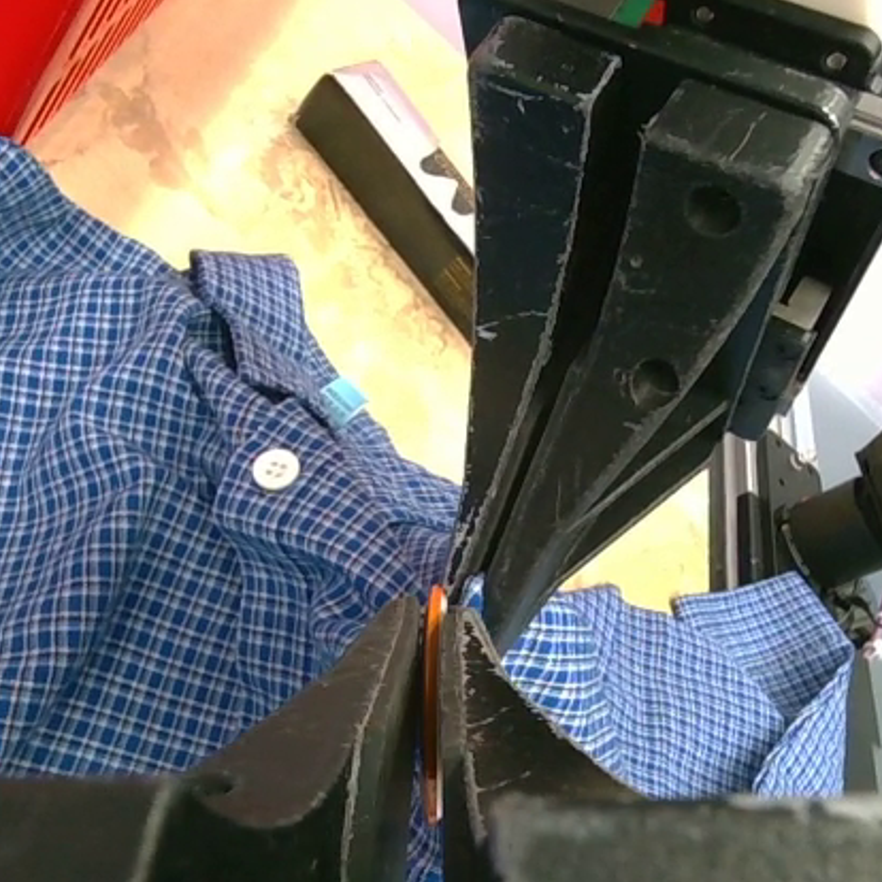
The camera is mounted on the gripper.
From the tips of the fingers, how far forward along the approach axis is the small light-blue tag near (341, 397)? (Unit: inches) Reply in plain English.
Projected onto the approach axis, the distance from the fingertips to the small light-blue tag near (341, 397) comes to 7.0 inches.

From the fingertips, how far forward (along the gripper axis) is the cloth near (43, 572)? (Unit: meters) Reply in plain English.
Ignoring sideways offset, the cloth near (43, 572) is ahead of the fingertips along the gripper's axis by 0.062 meters.

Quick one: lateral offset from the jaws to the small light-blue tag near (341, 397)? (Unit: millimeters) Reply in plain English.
The off-center distance of the small light-blue tag near (341, 397) from the gripper centerline is 47 millimeters left.

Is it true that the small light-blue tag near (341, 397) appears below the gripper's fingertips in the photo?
No.

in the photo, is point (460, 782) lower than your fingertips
Yes.

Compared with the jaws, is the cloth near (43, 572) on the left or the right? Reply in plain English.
In this image, the cloth near (43, 572) sits on the gripper's left.

